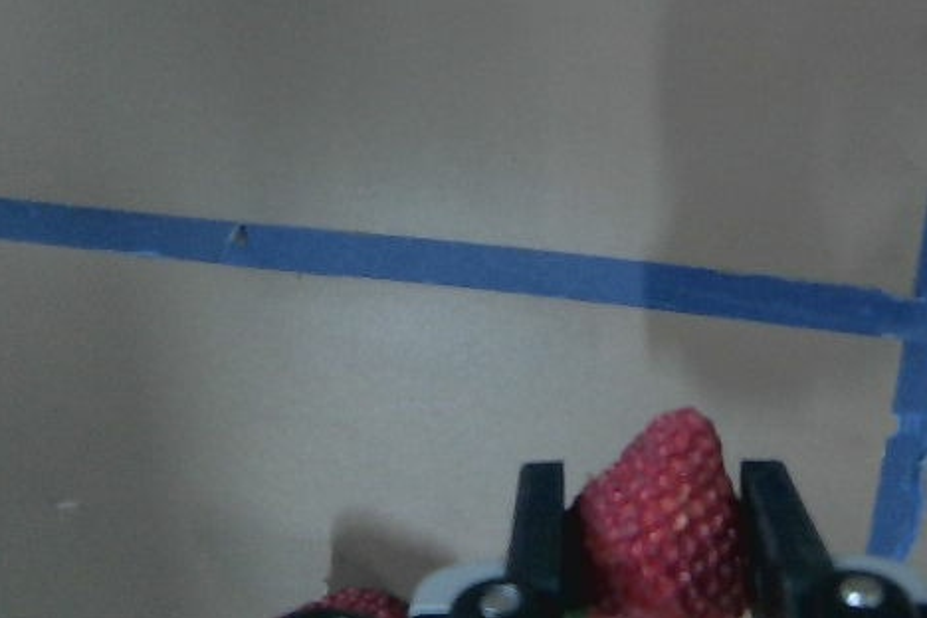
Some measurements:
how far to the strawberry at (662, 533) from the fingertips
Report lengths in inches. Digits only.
1.0
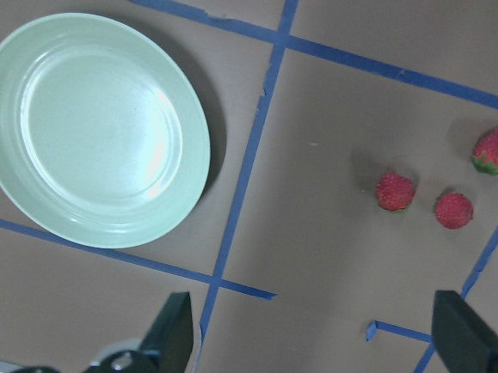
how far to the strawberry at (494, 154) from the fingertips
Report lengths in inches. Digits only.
9.2
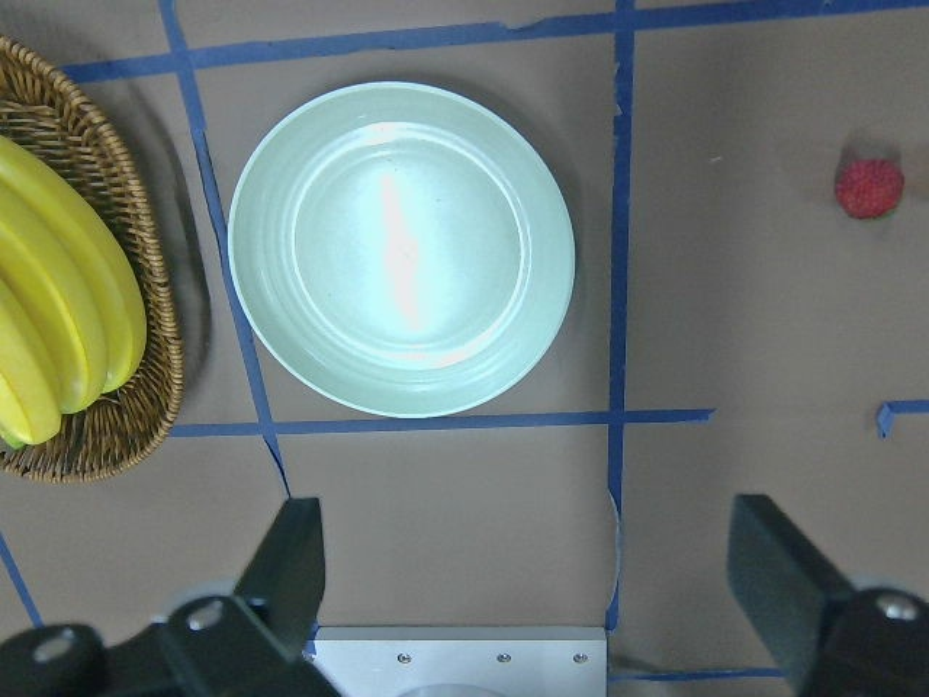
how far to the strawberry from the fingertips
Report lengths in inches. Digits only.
11.6
